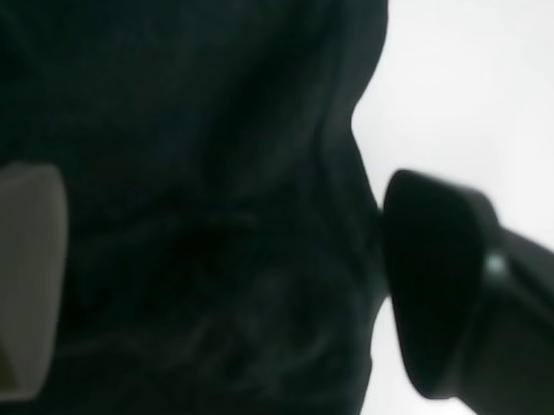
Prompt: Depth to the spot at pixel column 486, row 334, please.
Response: 8.0 cm

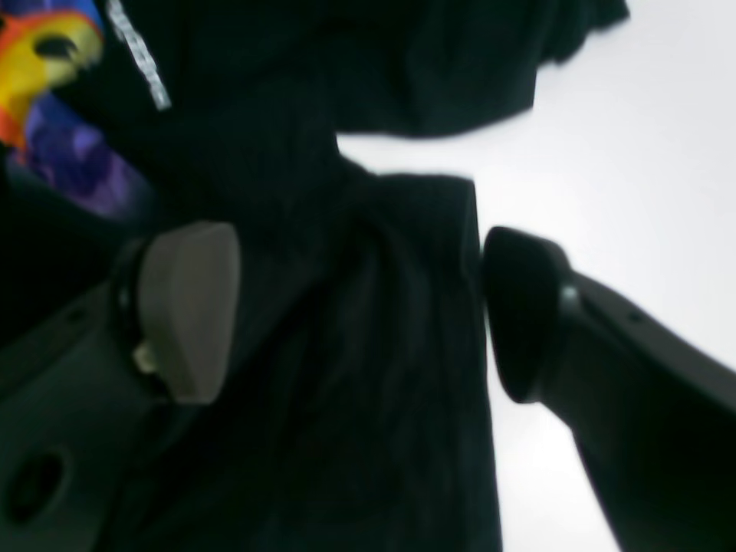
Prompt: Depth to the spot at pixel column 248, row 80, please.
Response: 22.6 cm

